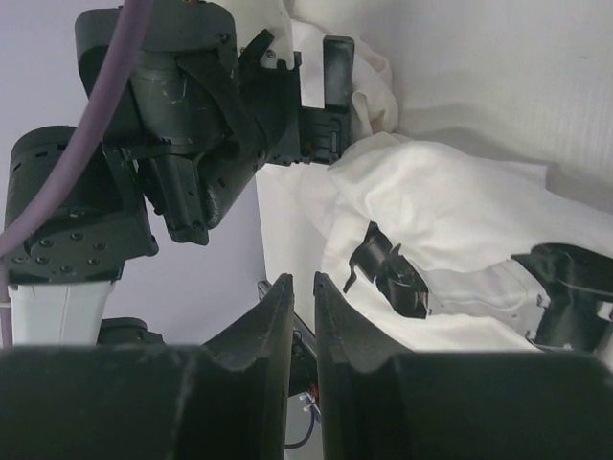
I'd like the distance from the camera to the point at column 83, row 301. No need to be exact. Say it as you would aloud.
Twenty-four centimetres
Which has more distance from the camera: the point at column 414, row 88 or the printed t-shirt at column 451, row 206?
The point at column 414, row 88
what depth is the point at column 286, row 338 at
No need to be exact. Say it as you would aloud.
Ten centimetres
